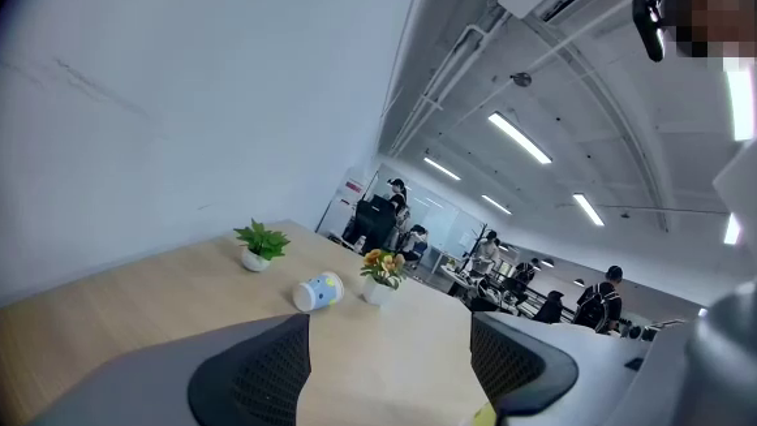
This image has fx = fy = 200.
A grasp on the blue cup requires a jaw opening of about 6.0 centimetres.
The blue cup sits 34.1 centimetres from the camera.
